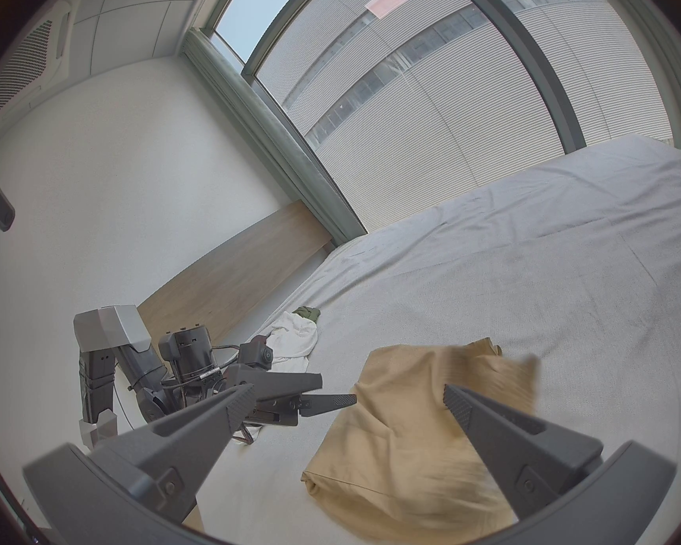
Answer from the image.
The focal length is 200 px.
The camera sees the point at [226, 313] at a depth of 0.968 m.
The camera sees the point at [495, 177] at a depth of 0.856 m.
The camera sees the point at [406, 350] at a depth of 0.276 m.
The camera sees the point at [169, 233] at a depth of 0.921 m.
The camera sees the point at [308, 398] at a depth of 0.212 m.
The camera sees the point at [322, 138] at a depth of 1.290 m.
